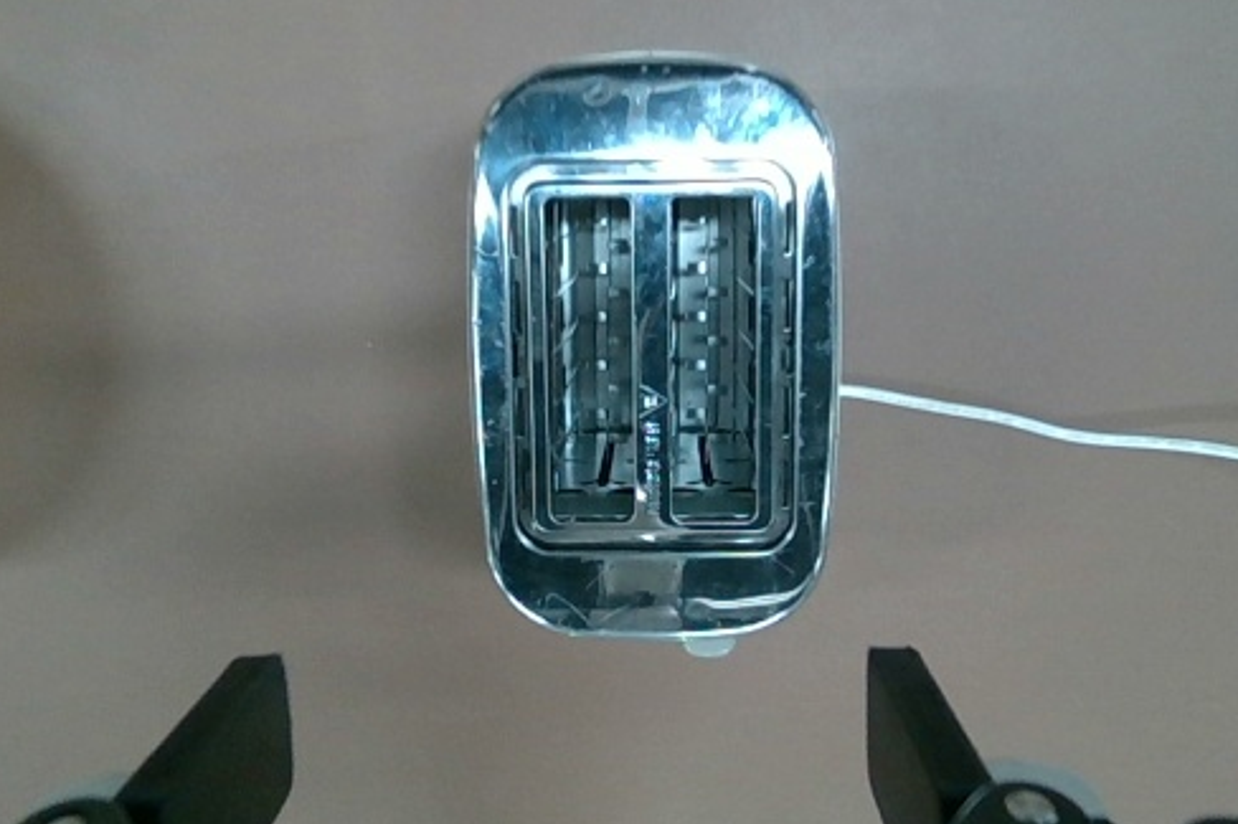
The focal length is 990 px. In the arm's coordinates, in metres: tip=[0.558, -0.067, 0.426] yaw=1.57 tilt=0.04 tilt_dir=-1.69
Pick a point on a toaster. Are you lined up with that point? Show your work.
Toaster: at (655, 381)
Spot straight below the gripper: (637, 386)
Error right in the picture ≈ 0.008 m
Error up in the picture ≈ 0.002 m
Picture right, in the arm's axes = (cos(yaw), sin(yaw)) = (cos(1.57), sin(1.57)) = (0.001, 1.000)
Picture up, in the arm's axes = (-sin(yaw), cos(yaw)) = (-1.000, 0.001)
Move = error right × picture right + error up × picture up = 0.008 × (0.001, 1.000) + 0.002 × (-1.000, 0.001) = (-0.002, 0.008) m
New position = tip + move = (0.558, -0.067) + (-0.002, 0.008) = (0.556, -0.059) m
Distance to move = √((-0.002)² + 0.008²) = 0.008 m
Lined up (within 0.02 m)? 0.008 < 0.02, so yes
